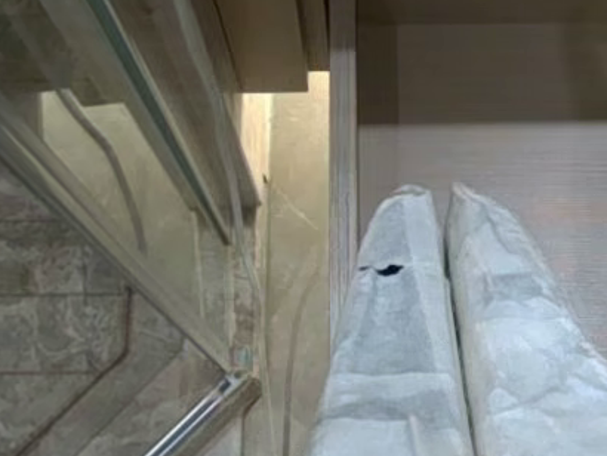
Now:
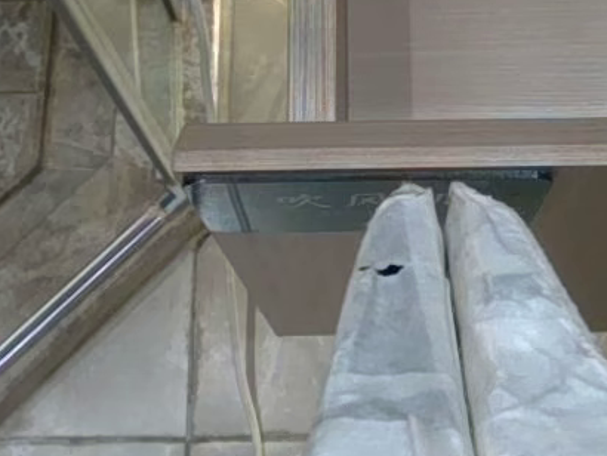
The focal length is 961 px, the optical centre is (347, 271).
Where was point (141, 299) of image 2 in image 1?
[203, 452]
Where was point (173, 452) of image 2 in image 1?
out of view
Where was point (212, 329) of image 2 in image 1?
out of view
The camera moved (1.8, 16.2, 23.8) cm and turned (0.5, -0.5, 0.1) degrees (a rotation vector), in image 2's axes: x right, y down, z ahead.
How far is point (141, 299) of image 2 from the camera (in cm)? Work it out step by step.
In image 1: (203, 452)
Lens distortion: small
Corrected for the turn = (203, 452) rotated by (-0.5, 0.5, -0.1) degrees = (212, 461)
Disparity in y = 461 − 299 = 162 px
Pixels from centre = 461 − 271 = 190 px
Depth = (focal length × move down − pixels from centre × move ahead) ÷ disparity = (961 × 16.2 − 190 × 23.8) ÷ 162 = (15568.2 − 4522) ÷ 162 = 11046.2 ÷ 162 = 68.2 cm
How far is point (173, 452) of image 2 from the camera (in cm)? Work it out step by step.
In image 1: out of view, so can't triangulate
Estimated depth ≈ 65.8 cm
